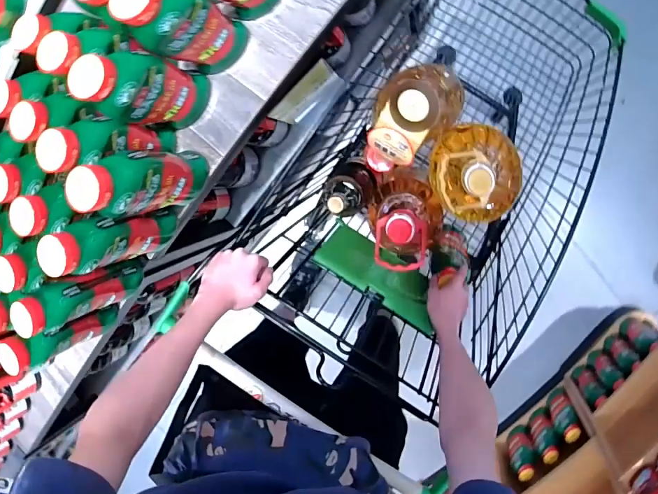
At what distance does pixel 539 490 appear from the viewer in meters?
1.16

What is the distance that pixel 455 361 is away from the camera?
57.5cm

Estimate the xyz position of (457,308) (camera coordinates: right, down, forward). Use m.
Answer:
(0.229, 0.103, 0.728)

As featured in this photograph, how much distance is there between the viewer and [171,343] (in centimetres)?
48.4

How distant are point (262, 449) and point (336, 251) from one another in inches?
15.52

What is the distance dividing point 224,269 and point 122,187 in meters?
0.20

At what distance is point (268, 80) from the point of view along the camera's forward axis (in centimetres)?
58.5

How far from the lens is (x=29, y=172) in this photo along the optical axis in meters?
0.47

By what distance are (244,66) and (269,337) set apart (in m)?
0.59

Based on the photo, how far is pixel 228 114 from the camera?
608mm

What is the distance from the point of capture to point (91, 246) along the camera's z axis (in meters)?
0.46

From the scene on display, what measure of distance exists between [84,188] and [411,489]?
61.7cm

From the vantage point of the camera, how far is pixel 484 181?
0.63 m

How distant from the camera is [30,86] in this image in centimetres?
44.5

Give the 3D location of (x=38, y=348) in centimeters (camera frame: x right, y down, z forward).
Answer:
(-43.3, 15.6, 53.2)

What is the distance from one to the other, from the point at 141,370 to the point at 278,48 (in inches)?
18.54

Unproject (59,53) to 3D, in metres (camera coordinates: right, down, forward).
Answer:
(-0.291, -0.228, 0.383)
